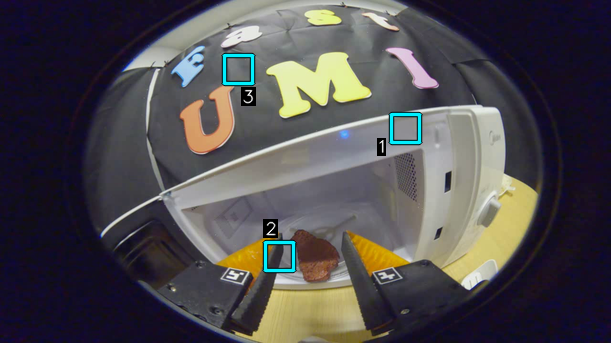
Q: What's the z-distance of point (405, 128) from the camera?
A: 3.7 in
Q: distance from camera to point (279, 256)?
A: 4.7 in
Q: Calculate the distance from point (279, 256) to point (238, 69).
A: 31.0 in
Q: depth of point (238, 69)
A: 18.9 in
